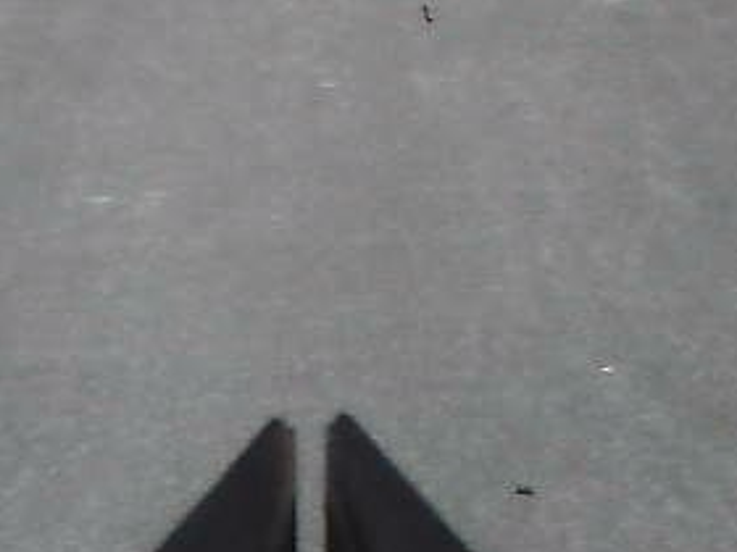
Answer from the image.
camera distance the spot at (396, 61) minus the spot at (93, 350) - 12.6 cm
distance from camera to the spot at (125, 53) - 44.3 cm
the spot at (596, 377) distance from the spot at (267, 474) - 20.7 cm
